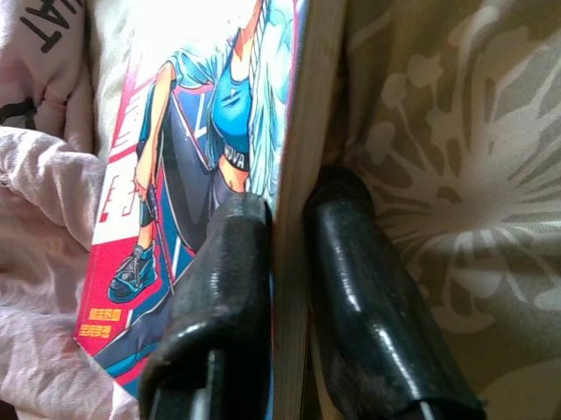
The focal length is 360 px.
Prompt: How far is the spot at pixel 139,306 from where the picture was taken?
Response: approximately 6.3 inches

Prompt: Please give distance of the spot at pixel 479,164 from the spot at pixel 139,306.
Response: approximately 5.8 inches

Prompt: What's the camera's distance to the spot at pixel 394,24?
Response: approximately 3.1 inches

